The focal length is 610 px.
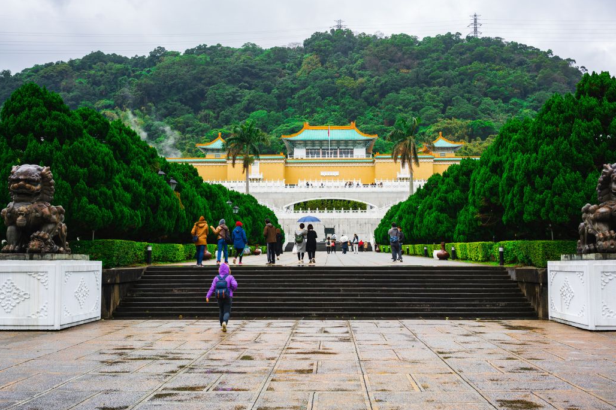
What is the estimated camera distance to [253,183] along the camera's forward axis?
2025 inches

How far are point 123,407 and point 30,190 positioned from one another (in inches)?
216

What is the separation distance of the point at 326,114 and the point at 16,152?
6837 centimetres

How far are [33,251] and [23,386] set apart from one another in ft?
13.5

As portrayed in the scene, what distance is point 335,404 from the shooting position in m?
4.44

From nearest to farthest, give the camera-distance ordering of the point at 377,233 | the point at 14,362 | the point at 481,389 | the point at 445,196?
the point at 481,389 → the point at 14,362 → the point at 445,196 → the point at 377,233

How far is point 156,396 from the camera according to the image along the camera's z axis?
464cm

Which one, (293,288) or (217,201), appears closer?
(293,288)

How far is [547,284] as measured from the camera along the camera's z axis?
32.8ft

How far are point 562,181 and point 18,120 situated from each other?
35.2 ft

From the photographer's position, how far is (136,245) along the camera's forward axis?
14.1 meters

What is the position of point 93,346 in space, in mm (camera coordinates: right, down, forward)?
(-2515, 1656, 7139)

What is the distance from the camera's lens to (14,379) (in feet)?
17.2

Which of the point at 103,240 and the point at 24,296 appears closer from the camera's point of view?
the point at 24,296

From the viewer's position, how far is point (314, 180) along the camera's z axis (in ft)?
182

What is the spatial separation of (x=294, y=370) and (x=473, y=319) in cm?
530

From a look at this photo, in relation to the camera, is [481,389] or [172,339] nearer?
[481,389]

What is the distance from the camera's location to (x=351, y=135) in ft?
192

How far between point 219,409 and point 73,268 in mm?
5306

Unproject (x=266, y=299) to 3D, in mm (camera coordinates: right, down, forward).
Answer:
(-747, 1724, 11053)

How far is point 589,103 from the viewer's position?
1224cm

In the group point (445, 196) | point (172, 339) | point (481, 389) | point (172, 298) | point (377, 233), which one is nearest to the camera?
point (481, 389)

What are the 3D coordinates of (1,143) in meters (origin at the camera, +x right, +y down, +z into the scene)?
(-5.90, -1.18, 11.77)
